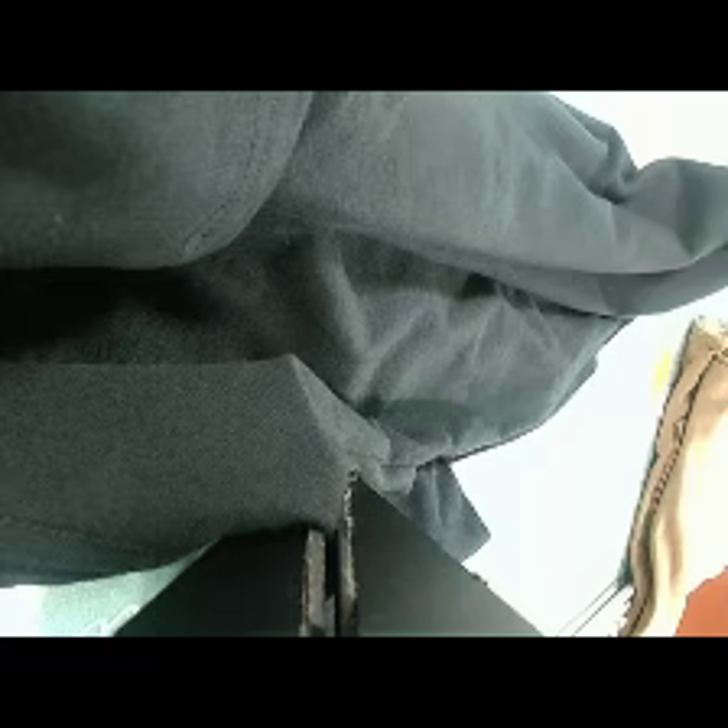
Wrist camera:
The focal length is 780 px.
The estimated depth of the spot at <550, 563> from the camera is 19.3 in.
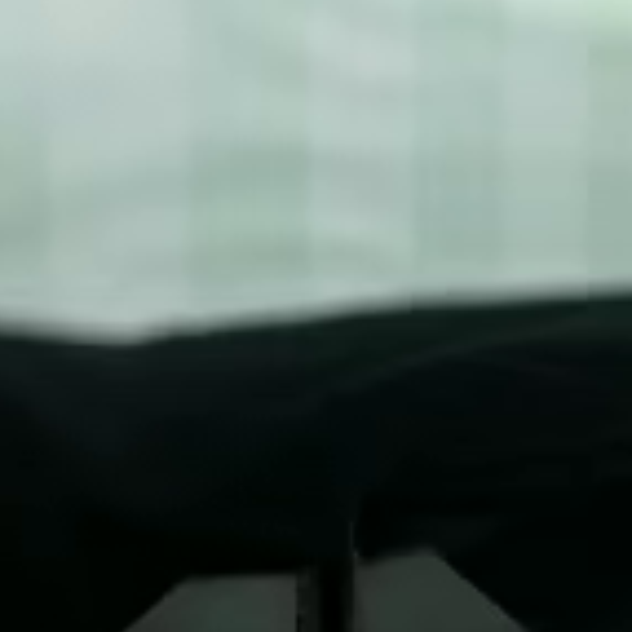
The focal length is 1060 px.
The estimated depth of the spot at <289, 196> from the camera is 12.1 in.
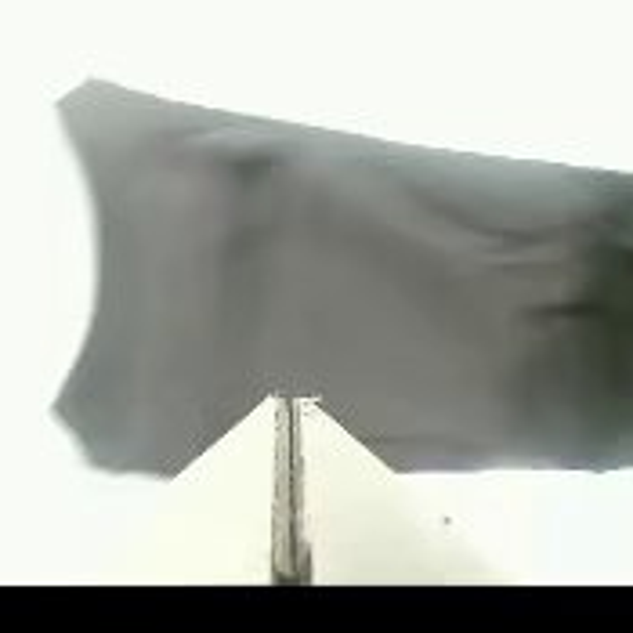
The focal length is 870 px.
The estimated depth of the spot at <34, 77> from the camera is 13.7 in.
